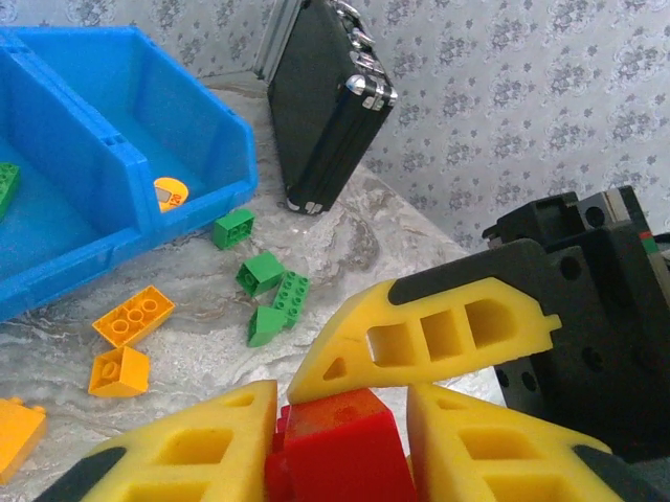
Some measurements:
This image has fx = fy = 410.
3D dist the spot at pixel (286,363) to the black case at pixel (325,116): 28.8 centimetres
depth reading for the black case at pixel (325,116): 49.1 centimetres
the red brick at pixel (340,455) camera range: 6.6 centimetres
depth difference (the spot at pixel (465,152) farther than the spot at pixel (98,66)): 25.9 centimetres
3D dist the red brick at pixel (340,455) to the spot at pixel (465,152): 73.7 centimetres
lens-to-spot at pixel (543,51) distance: 61.3 centimetres
depth of the spot at pixel (281,64): 68.5 centimetres
spatial distance the spot at pixel (98,66) to the spot at pixel (543,51): 61.2 centimetres
